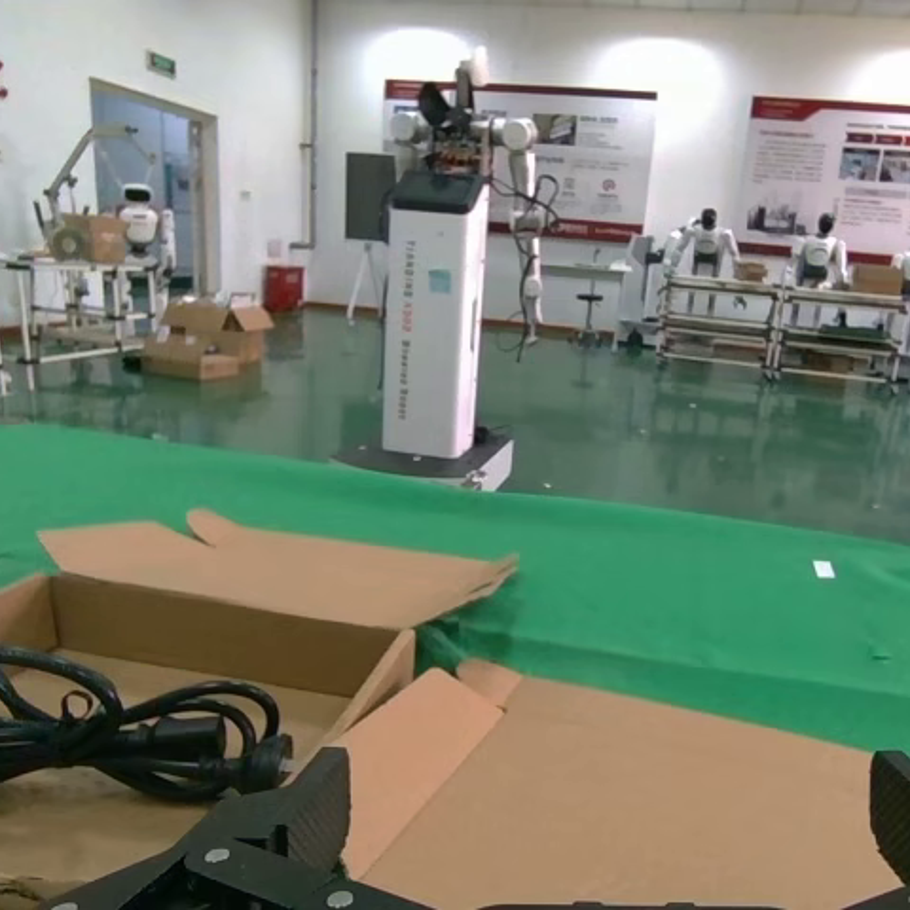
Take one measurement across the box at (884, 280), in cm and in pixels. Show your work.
Real span ≈ 34.5 cm
Edges: (854, 276), (901, 283)
Span in pixels = √((901 − 854)² + (283 − 276)²) = 48 px
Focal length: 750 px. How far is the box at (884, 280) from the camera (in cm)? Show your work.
Depth = focal length × real span / span in pixels = 750 × 34.5 / 48 = 539.1 cm
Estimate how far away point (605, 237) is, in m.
6.380
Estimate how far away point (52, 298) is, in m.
4.774
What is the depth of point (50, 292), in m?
4.771
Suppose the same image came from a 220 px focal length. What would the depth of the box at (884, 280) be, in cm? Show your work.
Depth = focal length × real span / span in pixels = 220 × 34.5 / 48 = 158.1 cm
